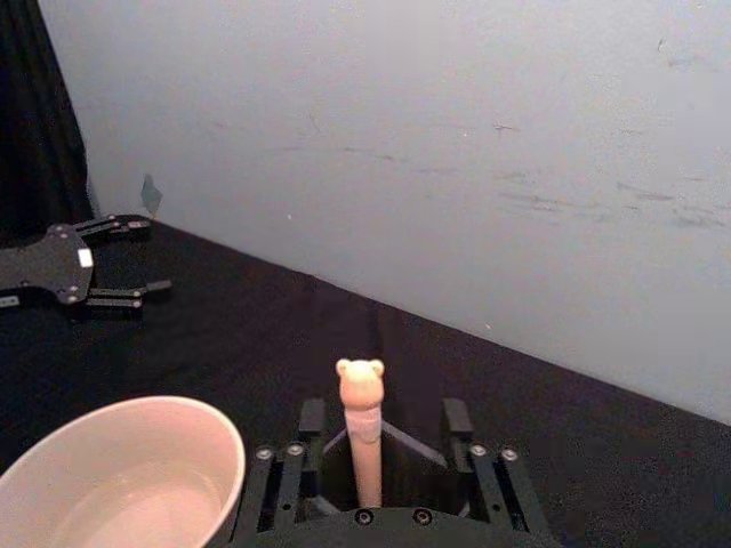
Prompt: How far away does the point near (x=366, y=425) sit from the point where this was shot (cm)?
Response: 19.0 cm

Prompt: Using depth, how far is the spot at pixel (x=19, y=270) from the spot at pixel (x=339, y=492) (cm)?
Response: 28.9 cm

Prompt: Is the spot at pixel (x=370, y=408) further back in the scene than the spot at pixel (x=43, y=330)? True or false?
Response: False

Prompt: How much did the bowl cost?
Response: The photo can't show what the bowl cost.

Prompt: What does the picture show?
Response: A black robot gripper is over a dark surface with a slim pinkish object topped by a bear-shaped head, a pale bowl to the left, another gripper farther back, and a scuffed grey wall behind.

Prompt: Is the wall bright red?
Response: No, the wall is a pale grey.

